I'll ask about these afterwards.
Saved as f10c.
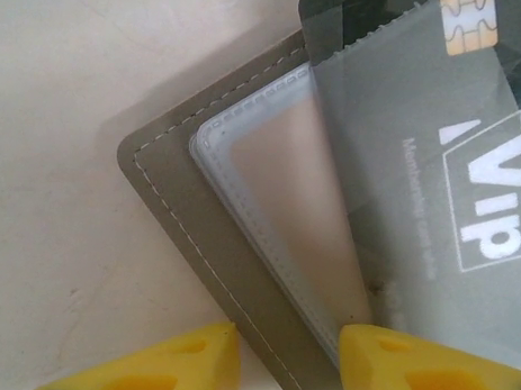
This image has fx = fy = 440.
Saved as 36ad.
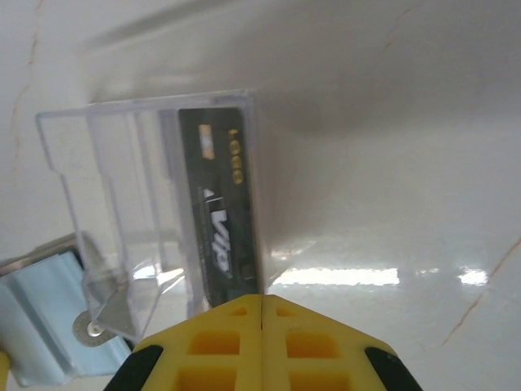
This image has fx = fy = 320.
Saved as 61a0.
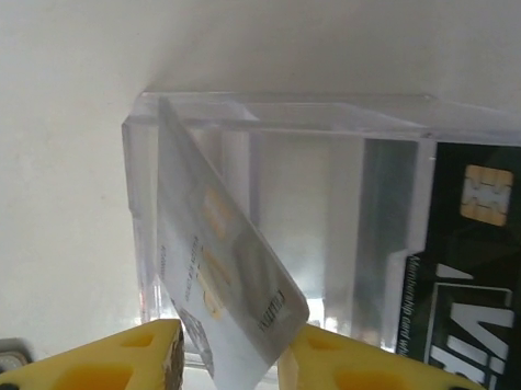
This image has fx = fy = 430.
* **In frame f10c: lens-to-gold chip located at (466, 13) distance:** 6.7 cm
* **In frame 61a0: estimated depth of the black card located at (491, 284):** 8.6 cm
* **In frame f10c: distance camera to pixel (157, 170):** 8.8 cm
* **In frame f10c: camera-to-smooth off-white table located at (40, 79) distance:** 8.5 cm
